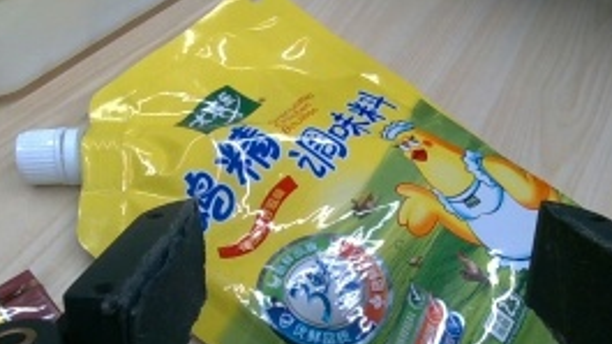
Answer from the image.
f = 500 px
Operator: I'd like to know the width of the white cap. Round it.
Robot: approx. 2 cm
Operator: How far off is the packet at (368, 211) from whoever took this picture? Round it.
Robot: approx. 18 cm
